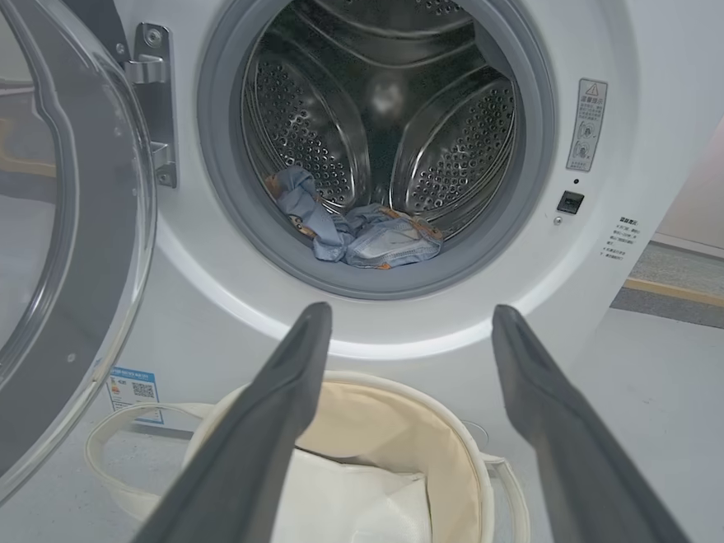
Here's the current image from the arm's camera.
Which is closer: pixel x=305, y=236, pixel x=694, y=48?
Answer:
Pixel x=694, y=48.
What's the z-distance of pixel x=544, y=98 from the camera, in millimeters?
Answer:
341 millimetres.
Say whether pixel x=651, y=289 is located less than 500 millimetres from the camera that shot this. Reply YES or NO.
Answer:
NO.
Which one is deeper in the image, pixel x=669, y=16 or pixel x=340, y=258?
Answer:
Pixel x=340, y=258.
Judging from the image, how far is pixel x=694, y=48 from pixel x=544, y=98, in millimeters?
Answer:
127 millimetres.
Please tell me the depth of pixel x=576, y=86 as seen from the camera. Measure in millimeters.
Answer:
334 millimetres.
